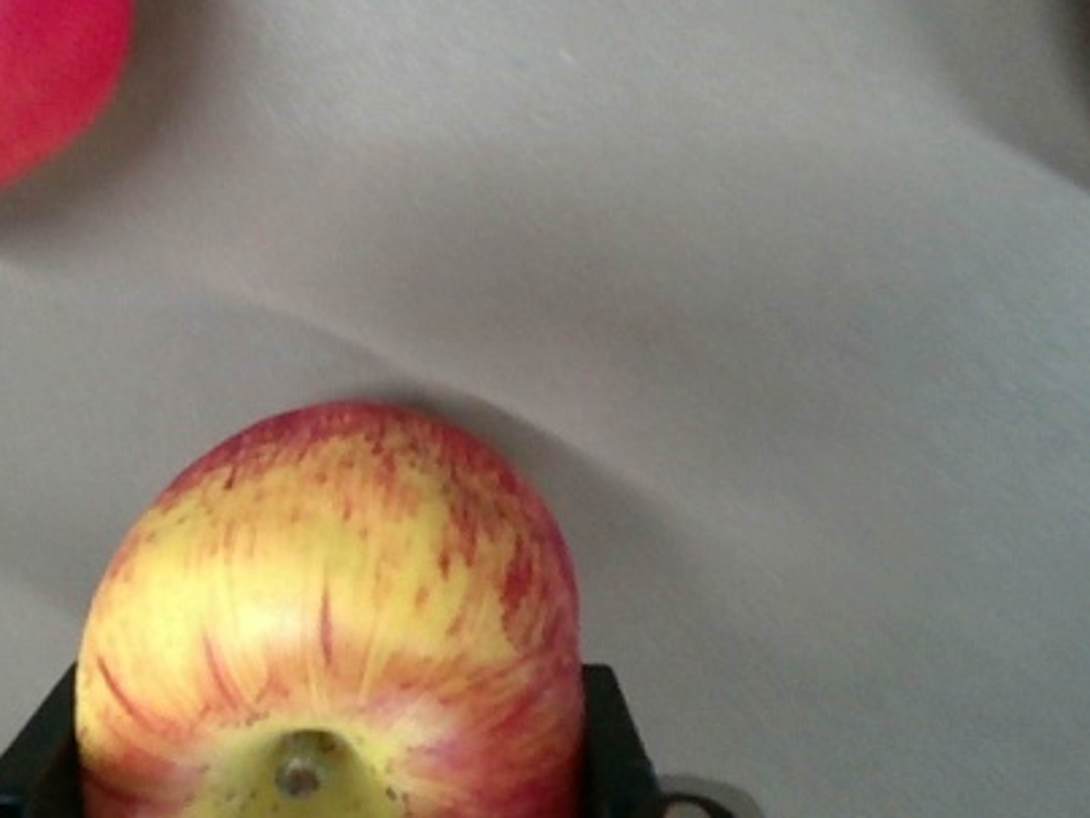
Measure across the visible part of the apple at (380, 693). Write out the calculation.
Real size ≈ 6.1 cm
Edge pixels: (76, 693), (581, 693)
Size in pixels = 581 − 76 = 505 px
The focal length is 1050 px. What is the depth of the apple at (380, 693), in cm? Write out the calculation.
Distance = focal length × real size ÷ size in pixels = 1050 × 6.1 ÷ 505 = 12.7 cm
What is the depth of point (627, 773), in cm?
12.5
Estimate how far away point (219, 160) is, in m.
0.18
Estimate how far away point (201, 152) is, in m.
0.18
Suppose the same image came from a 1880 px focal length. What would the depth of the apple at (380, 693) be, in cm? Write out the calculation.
Distance = focal length × real size ÷ size in pixels = 1880 × 6.1 ÷ 505 = 22.7 cm
